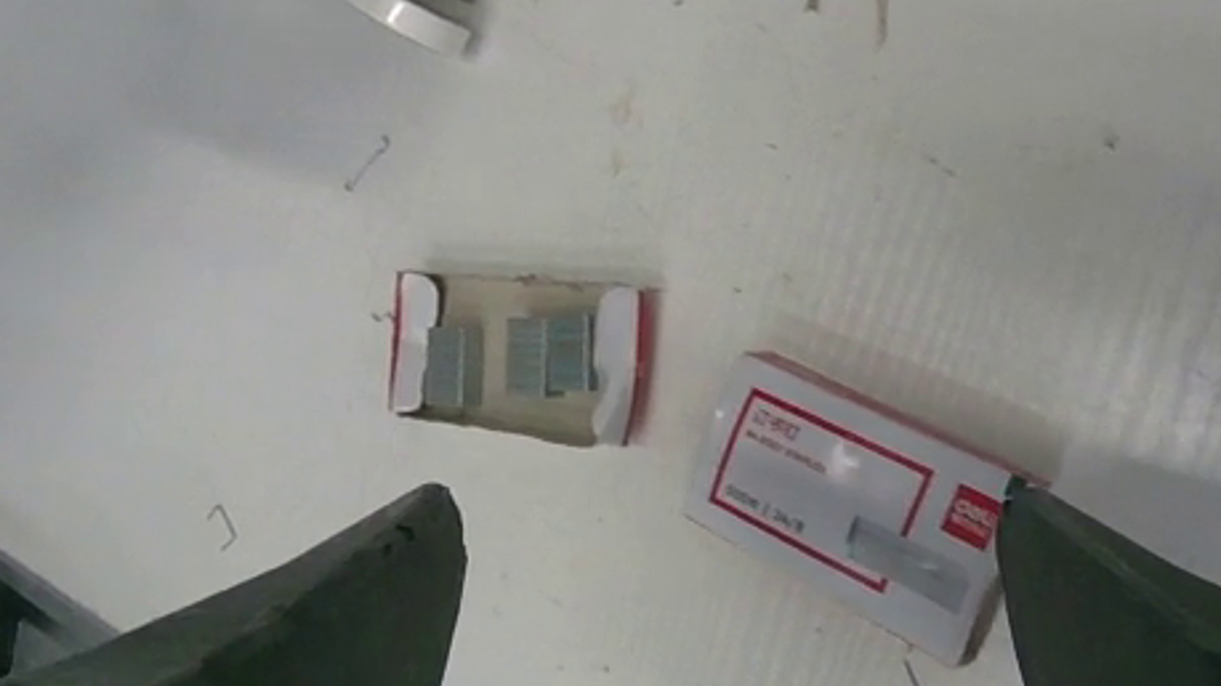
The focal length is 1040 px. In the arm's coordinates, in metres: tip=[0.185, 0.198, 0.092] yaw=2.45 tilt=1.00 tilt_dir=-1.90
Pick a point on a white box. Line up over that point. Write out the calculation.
White box: pixel (823, 482)
Going straight down, the gripper lands at: (885, 481)
Gap right in the picture ≈ -0.014 m
Gap up in the picture ≈ -0.001 m
Picture right, in the arm's axes = (cos(yaw), sin(yaw)) = (cos(2.45), sin(2.45)) = (-0.770, 0.638)
Picture up, in the arm's axes = (-sin(yaw), cos(yaw)) = (-0.638, -0.770)
Move = gap right × picture right + gap up × picture up = -0.014 × (-0.770, 0.638) + (-0.001) × (-0.638, -0.770) = (0.011, -0.008) m
New position = tip + move = (0.185, 0.198) + (0.011, -0.008) = (0.196, 0.190) m
Distance to move = √(0.011² + (-0.008)²) = 0.014 m
Already lined up (within 0.02 m)? 0.014 < 0.02, so yes
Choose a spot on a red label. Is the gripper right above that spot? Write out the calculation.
Red label: pixel (969, 522)
Going straight down, the gripper lands at: (885, 481)
Gap right in the picture ≈ 0.016 m
Gap up in the picture ≈ -0.007 m
Picture right, in the arm's axes = (cos(yaw), sin(yaw)) = (cos(2.45), sin(2.45)) = (-0.770, 0.638)
Picture up, in the arm's axes = (-sin(yaw), cos(yaw)) = (-0.638, -0.770)
Move = gap right × picture right + gap up × picture up = 0.016 × (-0.770, 0.638) + (-0.007) × (-0.638, -0.770) = (-0.008, 0.016) m
New position = tip + move = (0.185, 0.198) + (-0.008, 0.016) = (0.177, 0.214) m
Distance to move = √((-0.008)² + 0.016²) = 0.018 m
Lined up (within 0.02 m)? 0.018 < 0.02, so yes
